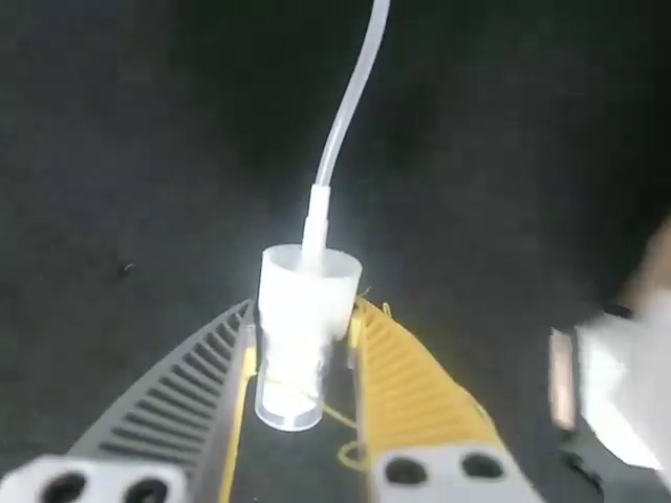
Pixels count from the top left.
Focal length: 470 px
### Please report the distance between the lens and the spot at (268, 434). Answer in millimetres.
Estimated at 214 mm.

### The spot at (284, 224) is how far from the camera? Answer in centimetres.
Depth: 17.1 cm.

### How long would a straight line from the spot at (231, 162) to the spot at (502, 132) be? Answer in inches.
3.6 in

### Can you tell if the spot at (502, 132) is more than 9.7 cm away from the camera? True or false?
true

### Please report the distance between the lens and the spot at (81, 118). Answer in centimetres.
The camera is 16.8 cm from the spot at (81, 118).

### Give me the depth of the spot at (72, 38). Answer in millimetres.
Somewhere near 156 mm.

